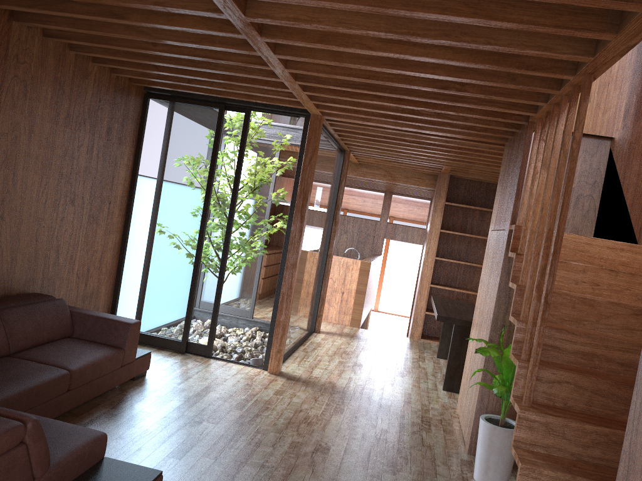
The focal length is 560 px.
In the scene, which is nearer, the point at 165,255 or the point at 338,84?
the point at 338,84

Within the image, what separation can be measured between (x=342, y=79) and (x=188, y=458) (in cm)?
249

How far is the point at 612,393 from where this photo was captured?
2703mm

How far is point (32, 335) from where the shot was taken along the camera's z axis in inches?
138

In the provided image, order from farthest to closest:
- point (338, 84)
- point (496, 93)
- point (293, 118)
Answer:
point (293, 118) → point (338, 84) → point (496, 93)

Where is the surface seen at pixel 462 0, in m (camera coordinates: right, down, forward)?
(0.52, -0.96, 2.18)

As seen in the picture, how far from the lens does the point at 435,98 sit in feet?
11.7

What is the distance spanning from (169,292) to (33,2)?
105 inches

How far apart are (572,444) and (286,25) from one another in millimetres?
2357

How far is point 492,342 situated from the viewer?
3772 millimetres

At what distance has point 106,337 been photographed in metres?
3.90

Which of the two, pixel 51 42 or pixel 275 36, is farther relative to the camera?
pixel 51 42

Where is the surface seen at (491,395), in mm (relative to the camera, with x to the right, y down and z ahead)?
(1096, 1034, 3781)

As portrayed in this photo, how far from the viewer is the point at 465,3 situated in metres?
2.18

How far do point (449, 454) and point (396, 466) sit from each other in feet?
1.74

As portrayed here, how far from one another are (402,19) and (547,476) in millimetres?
2092

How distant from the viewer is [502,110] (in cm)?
354

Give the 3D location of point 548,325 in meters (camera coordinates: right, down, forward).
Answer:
(1.18, 0.44, 3.00)

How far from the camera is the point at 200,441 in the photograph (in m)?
3.29

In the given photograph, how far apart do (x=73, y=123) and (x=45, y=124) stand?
0.31 m

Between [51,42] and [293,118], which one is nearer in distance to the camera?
[51,42]

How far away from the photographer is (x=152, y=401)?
3777mm

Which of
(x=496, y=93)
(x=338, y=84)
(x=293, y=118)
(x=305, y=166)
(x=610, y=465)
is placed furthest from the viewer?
(x=293, y=118)
